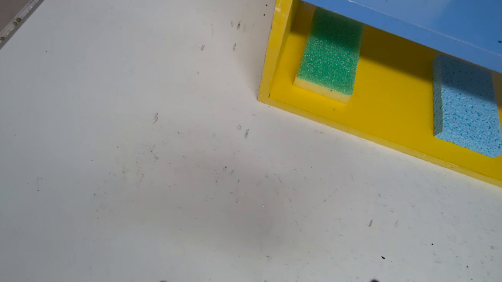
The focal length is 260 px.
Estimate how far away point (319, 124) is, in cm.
30.4
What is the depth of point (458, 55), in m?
0.184
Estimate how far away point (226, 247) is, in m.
0.236
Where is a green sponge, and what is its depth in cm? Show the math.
Position in the image: (331, 58)
Edge pixels: (304, 47), (358, 63)
Apparent size = √((358 − 304)² + (63 − 47)²) = 56 px
Actual size ≈ 6.6 cm
Distance from the camera = focal length × actual size ÷ apparent size = 260 × 6.6 ÷ 56 = 30.6 cm
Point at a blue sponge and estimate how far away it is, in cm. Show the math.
Position in the image: (464, 105)
Edge pixels: (433, 106), (496, 104)
Apparent size = √((496 − 433)² + (106 − 104)²) = 63 px
Actual size ≈ 8.3 cm
Distance from the camera = focal length × actual size ÷ apparent size = 260 × 8.3 ÷ 63 = 34.3 cm
